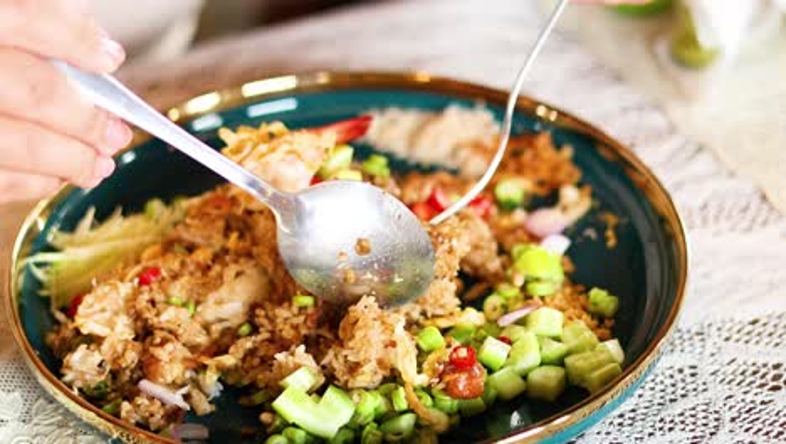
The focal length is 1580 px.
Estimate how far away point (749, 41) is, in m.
0.764
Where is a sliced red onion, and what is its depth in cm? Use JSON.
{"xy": [165, 394], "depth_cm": 56.4}
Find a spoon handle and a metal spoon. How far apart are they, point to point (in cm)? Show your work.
Spoon handle: pixel (167, 132), depth ≈ 55.5 cm
Metal spoon: pixel (311, 217), depth ≈ 58.8 cm
Difference across the image ≈ 5.7 cm
Depth difference = 58.8 - 55.5 = 3.3 cm
Straight-line distance = sqrt(difference across the image^2 + depth difference^2) = sqrt(5.7^2 + 3.3^2) = 6.6 cm
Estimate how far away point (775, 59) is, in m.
0.756
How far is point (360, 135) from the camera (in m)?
0.697
